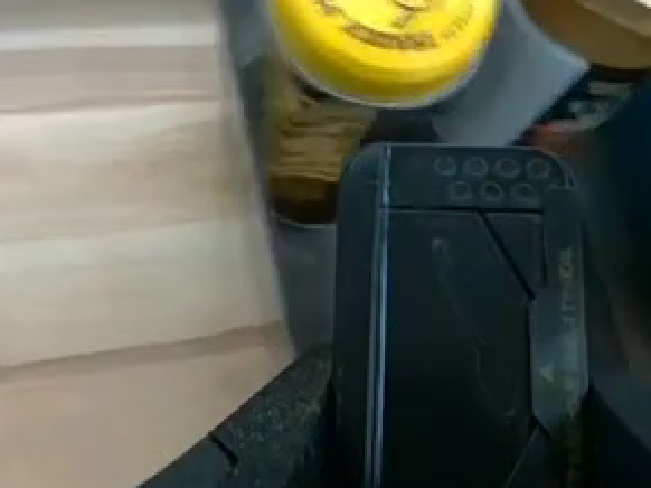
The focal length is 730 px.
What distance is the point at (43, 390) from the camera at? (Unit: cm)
Approx. 22.2 centimetres.
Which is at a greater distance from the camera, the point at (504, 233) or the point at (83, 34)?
The point at (83, 34).
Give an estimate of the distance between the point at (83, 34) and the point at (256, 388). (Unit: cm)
Approx. 13.6 centimetres.
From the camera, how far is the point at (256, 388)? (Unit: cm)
Approx. 23.3 centimetres.
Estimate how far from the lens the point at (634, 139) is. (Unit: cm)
Approx. 24.7 centimetres.
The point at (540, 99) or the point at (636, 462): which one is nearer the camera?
The point at (636, 462).
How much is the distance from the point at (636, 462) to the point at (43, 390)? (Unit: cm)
Approx. 19.3 centimetres.
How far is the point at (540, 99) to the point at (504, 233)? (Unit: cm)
Approx. 11.7 centimetres.
